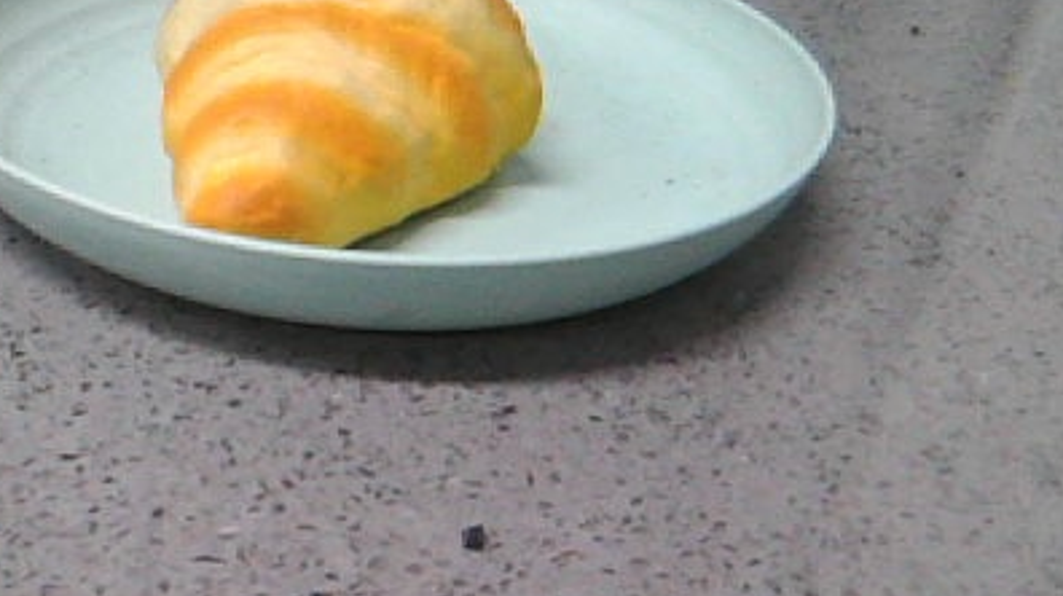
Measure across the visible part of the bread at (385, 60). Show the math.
Real size ≈ 7.7 cm
Edges: (164, 142), (514, 13)
Size in the image = sqrt((514 - 164)^2 + (142 - 13)^2) = 373 px
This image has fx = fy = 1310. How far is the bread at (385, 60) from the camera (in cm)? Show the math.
Depth = focal length * real size / size in the image = 1310 * 7.7 / 373 = 27.0 cm
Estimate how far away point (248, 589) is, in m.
0.190
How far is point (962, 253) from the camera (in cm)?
29.0
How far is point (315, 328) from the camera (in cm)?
24.8
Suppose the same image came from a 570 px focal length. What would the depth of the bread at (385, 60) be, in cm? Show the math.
Depth = focal length * real size / size in the image = 570 * 7.7 / 373 = 11.8 cm
